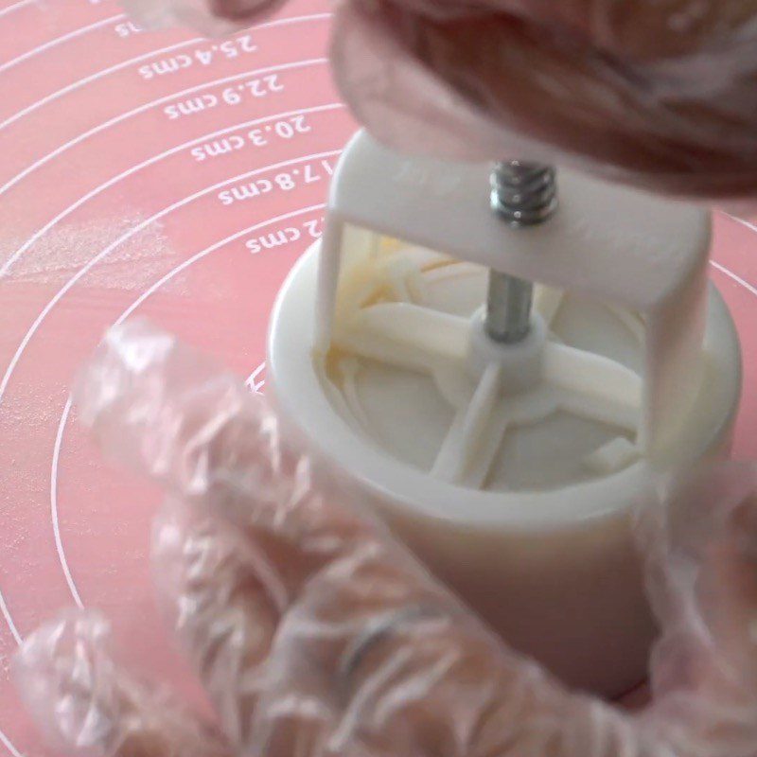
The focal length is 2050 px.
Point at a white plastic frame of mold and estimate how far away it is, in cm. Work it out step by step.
Position in the image: (524, 534)
Endpoints: (430, 159), (634, 681)
Span in pixels = sqrt((634 - 430)^2 + (681 - 159)^2) = 560 px
Physical span ≈ 7.2 cm
Depth = focal length * physical span / span in pixels = 2050 * 7.2 / 560 = 26.4 cm
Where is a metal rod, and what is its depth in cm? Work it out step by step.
Position in the image: (519, 211)
Endpoints: (503, 342), (528, 164)
Span in pixels = sqrt((528 - 503)^2 + (342 - 164)^2) = 180 px
Physical span ≈ 2.3 cm
Depth = focal length * physical span / span in pixels = 2050 * 2.3 / 180 = 26.2 cm
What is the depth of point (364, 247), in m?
0.288
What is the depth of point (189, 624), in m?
0.249
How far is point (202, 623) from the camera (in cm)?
24.7
